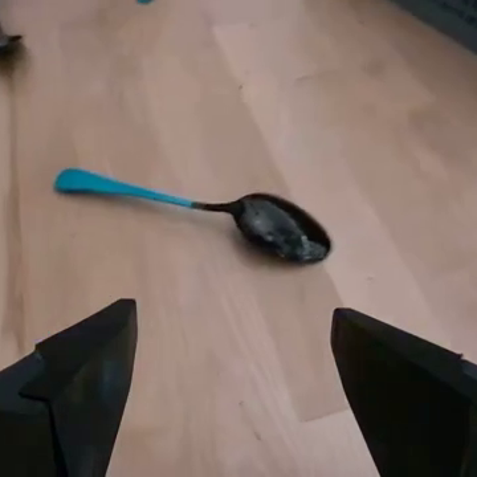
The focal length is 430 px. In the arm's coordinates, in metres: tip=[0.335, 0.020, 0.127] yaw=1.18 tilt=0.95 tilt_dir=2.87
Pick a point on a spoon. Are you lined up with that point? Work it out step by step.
Spoon: pixel (280, 229)
Where the gripper would land if lowered vertically: (260, 419)
Offset right in the image ≈ 0.019 m
Offset up in the image ≈ 0.105 m
Image right, in the arm's axes = (cos(yaw), sin(yaw)) = (cos(1.18), sin(1.18)) = (0.381, 0.925)
Image up, in the arm's axes = (-sin(yaw), cos(yaw)) = (-0.925, 0.381)
Move = offset right × image right + offset up × image up = 0.019 × (0.381, 0.925) + 0.105 × (-0.925, 0.381) = (-0.090, 0.058) m
Target = tip + move = (0.335, 0.020) + (-0.090, 0.058) = (0.245, 0.078) m
Distance to move = √((-0.090)² + 0.058²) = 0.107 m
Lined up (within 0.02 m)? 0.107 ≥ 0.02, so no
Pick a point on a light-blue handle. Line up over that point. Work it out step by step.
Light-blue handle: pixel (77, 179)
Where the gripper would land if lowered vertically: (260, 419)
Offset right in the image ≈ -0.118 m
Offset up in the image ≈ 0.160 m
Image right, in the arm's axes = (cos(yaw), sin(yaw)) = (cos(1.18), sin(1.18)) = (0.381, 0.925)
Image up, in the arm's axes = (-sin(yaw), cos(yaw)) = (-0.925, 0.381)
Move = offset right × image right + offset up × image up = -0.118 × (0.381, 0.925) + 0.160 × (-0.925, 0.381) = (-0.193, -0.048) m
Target = tip + move = (0.335, 0.020) + (-0.193, -0.048) = (0.142, -0.028) m
Distance to move = √((-0.193)² + (-0.048)²) = 0.199 m
Lined up to begin with (within 0.02 m)? 0.199 ≥ 0.02, so no
